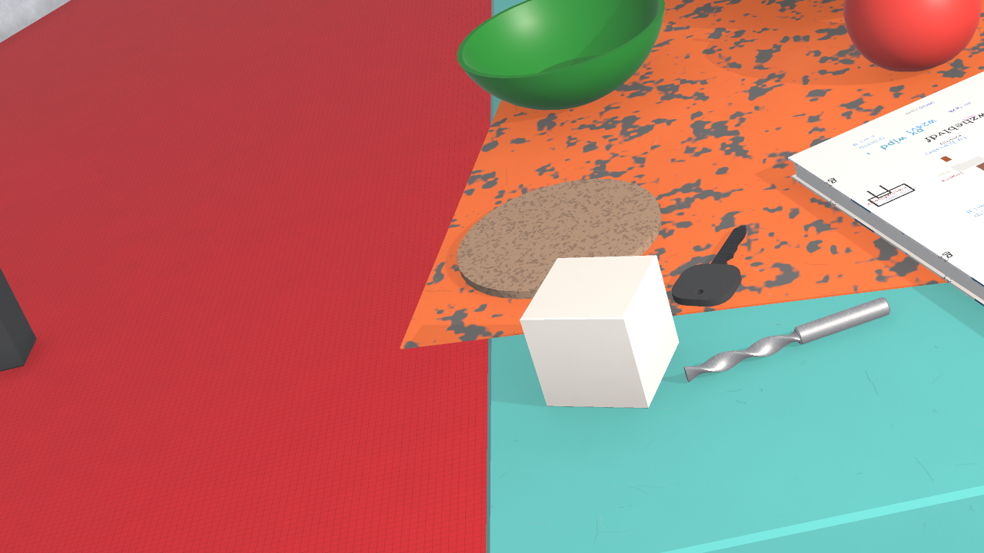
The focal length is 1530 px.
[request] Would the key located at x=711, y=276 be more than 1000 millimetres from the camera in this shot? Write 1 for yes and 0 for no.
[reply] 0
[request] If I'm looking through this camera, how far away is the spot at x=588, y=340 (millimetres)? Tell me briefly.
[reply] Around 567 millimetres.
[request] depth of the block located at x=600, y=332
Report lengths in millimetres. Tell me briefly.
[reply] It's roughly 563 millimetres from the lens.
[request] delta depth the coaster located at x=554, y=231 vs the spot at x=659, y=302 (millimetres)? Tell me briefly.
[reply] The coaster located at x=554, y=231 sits 114 millimetres further back.
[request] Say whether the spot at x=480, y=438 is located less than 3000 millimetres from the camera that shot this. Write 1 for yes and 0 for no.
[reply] 1
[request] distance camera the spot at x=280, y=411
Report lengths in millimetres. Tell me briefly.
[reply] Roughly 1901 millimetres.
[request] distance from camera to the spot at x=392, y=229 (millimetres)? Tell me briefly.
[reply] 2238 millimetres.
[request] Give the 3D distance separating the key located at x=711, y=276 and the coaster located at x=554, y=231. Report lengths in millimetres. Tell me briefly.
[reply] Around 94 millimetres.
